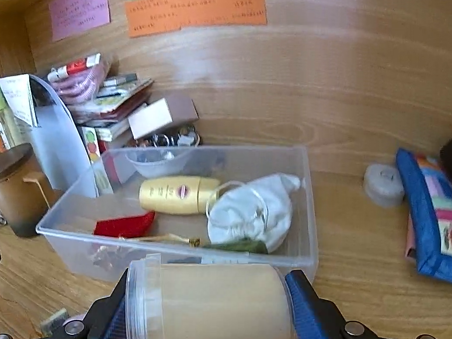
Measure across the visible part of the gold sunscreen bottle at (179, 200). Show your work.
Physical size ~ 4.7 cm
Opposite edges: (179, 176), (179, 214)
Apparent size = 214 - 176 = 38 px
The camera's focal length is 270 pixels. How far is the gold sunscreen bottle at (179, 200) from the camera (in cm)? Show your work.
Distance = focal length * physical size / apparent size = 270 * 4.7 / 38 = 33.4 cm
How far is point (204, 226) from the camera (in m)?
0.312
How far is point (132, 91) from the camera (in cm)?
34.3
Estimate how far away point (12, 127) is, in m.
0.337
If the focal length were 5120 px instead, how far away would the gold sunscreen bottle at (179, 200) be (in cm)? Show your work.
Distance = focal length * physical size / apparent size = 5120 * 4.7 / 38 = 633.3 cm
